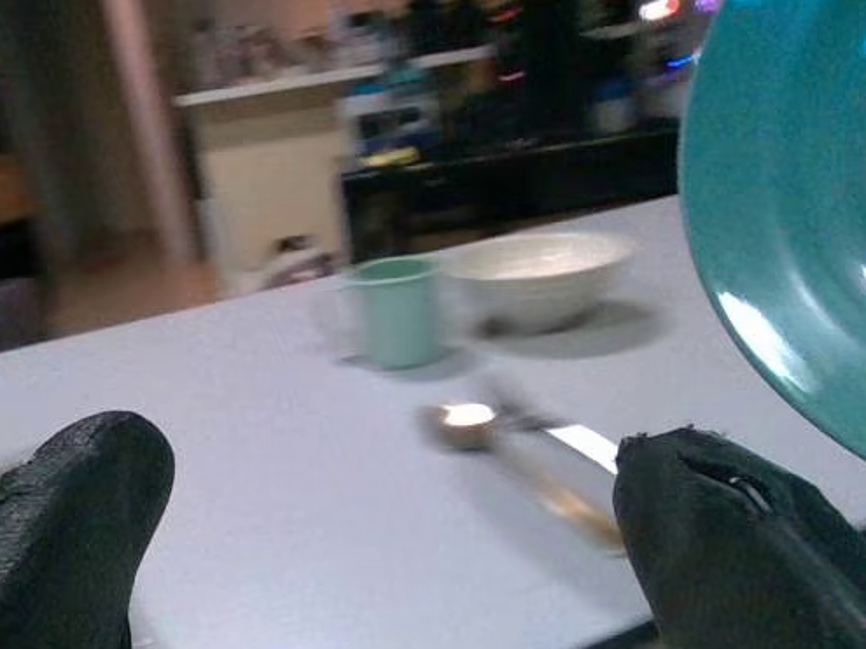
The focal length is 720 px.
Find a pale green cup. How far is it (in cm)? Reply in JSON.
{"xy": [394, 298], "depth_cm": 60.3}
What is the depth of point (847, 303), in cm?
20.3
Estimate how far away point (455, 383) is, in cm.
57.9
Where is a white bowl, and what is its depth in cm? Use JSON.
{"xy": [523, 284], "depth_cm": 58.7}
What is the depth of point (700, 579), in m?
0.08
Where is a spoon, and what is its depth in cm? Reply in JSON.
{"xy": [469, 425], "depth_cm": 48.7}
